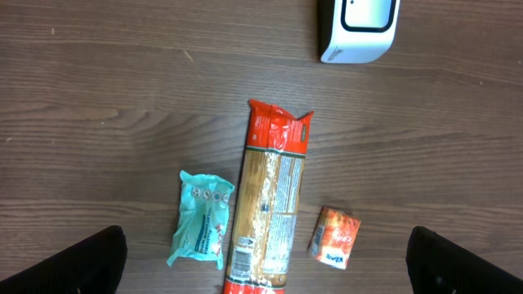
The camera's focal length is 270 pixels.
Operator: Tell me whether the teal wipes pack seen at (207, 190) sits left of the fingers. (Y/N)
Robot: Y
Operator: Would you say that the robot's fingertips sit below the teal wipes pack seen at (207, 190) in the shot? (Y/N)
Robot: Y.
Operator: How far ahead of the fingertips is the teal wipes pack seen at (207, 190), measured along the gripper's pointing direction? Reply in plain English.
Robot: Depth-wise, along the approach, the teal wipes pack seen at (207, 190) lies in front of the fingers by 22.3 cm.
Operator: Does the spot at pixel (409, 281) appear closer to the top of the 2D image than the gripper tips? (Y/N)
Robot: N.
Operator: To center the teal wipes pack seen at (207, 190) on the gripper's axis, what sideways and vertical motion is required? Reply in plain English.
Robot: To line the gripper up with the teal wipes pack seen at (207, 190) in its own frame, it should move 7.3 cm to the left and 13.5 cm down.
